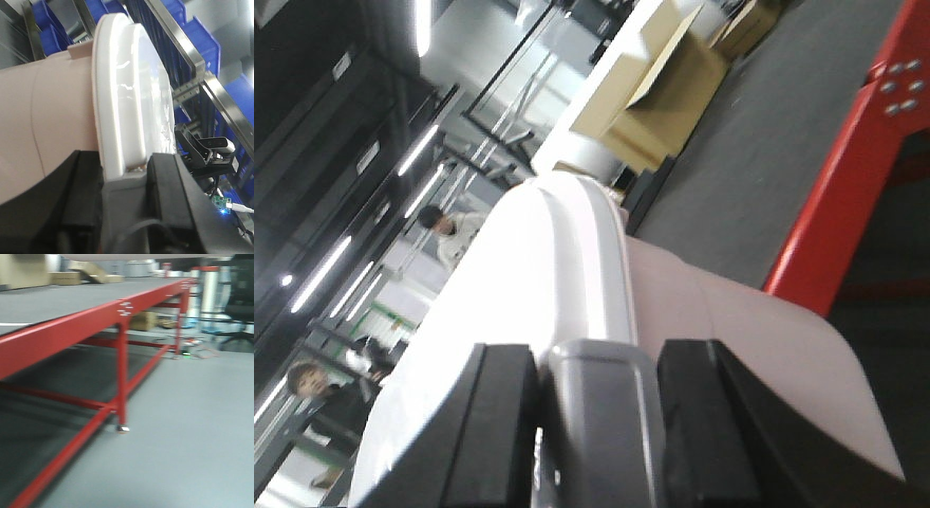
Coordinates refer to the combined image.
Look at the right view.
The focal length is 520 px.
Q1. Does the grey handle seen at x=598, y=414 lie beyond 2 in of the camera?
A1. Yes

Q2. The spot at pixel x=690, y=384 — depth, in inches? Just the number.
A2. 3.7

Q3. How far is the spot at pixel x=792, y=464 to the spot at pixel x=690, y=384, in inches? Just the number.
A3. 1.0

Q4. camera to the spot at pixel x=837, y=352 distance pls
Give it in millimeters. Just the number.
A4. 213

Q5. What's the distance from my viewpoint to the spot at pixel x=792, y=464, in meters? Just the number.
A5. 0.069

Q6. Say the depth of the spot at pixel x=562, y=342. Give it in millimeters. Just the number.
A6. 119

